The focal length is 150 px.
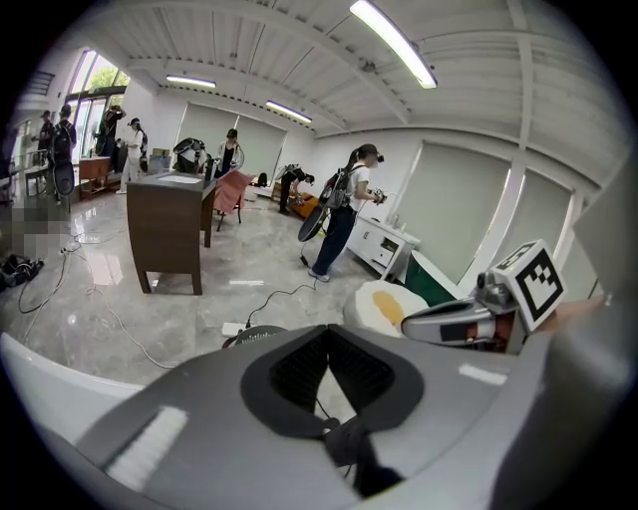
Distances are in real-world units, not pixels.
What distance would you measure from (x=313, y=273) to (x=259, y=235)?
1081 millimetres

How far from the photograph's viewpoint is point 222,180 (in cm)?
153.3

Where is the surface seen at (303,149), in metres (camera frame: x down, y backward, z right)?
(-3.648, -4.616, -0.673)

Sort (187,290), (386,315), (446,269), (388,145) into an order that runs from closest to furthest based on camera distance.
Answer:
1. (187,290)
2. (386,315)
3. (446,269)
4. (388,145)

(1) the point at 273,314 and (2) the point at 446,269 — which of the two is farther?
(2) the point at 446,269

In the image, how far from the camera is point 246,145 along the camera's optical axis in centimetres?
386.9

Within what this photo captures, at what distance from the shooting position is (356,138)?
317.1 centimetres

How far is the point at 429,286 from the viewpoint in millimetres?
1395

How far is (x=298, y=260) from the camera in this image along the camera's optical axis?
6.270 feet

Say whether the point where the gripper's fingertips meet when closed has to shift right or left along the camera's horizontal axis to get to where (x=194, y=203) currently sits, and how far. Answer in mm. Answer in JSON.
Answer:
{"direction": "left", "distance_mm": 696}

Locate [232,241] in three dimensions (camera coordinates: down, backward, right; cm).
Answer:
(-15.7, -171.5, -112.7)

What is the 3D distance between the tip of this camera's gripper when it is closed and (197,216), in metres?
0.945

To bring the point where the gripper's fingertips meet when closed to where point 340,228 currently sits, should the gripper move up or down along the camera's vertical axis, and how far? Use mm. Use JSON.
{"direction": "up", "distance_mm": 310}

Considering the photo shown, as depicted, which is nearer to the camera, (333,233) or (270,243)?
(333,233)

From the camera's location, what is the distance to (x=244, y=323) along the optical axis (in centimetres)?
88.5

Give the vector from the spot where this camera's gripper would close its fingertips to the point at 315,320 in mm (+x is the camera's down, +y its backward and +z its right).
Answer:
(479, -1034, -66)

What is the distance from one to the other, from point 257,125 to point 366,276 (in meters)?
5.414

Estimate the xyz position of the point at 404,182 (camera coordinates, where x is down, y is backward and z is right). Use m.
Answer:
(-1.279, -2.352, 1.456)

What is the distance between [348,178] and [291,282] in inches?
45.58

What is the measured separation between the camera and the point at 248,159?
13.558 feet

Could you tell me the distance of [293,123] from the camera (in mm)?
4012

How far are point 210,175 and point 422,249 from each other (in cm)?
277.2

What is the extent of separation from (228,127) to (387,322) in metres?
5.924

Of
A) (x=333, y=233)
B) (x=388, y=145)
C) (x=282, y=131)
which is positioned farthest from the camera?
(x=282, y=131)

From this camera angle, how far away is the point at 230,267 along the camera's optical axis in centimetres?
130.1

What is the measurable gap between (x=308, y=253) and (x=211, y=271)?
1.309 metres

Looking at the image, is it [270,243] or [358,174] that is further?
[270,243]
